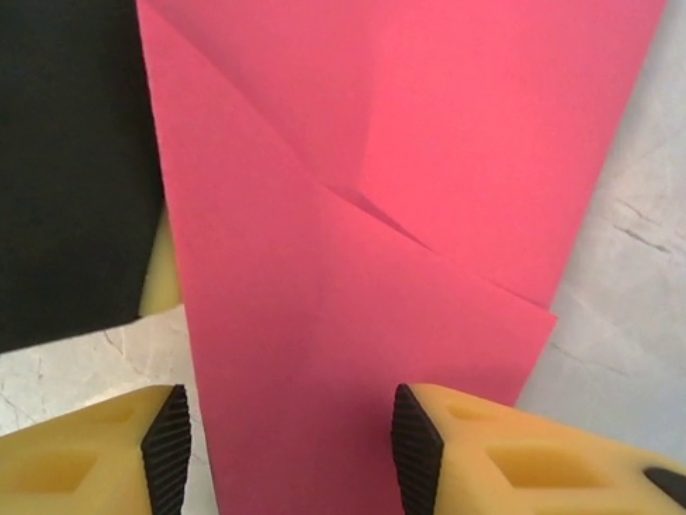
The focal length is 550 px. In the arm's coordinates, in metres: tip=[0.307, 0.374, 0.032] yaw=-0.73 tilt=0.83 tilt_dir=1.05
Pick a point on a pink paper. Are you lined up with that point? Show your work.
Pink paper: pixel (436, 30)
Spot straight below the gripper: (299, 412)
Gap right in the image ~ 0.032 m
Gap up in the image ~ 0.075 m
Image right, in the arm's axes = (cos(yaw), sin(yaw)) = (cos(-0.73), sin(-0.73)) = (0.745, -0.667)
Image up, in the arm's axes = (-sin(yaw), cos(yaw)) = (0.667, 0.745)
Move = gap right * image right + gap up * image up = 0.032 * (0.745, -0.667) + 0.075 * (0.667, 0.745) = (0.074, 0.035) m
New position = tip + move = (0.307, 0.374) + (0.074, 0.035) = (0.381, 0.409) m
Length of the move = sqrt(0.074**2 + 0.035**2) = 0.082 m
Lined up (within 0.02 m)? 0.082 >= 0.02, so no
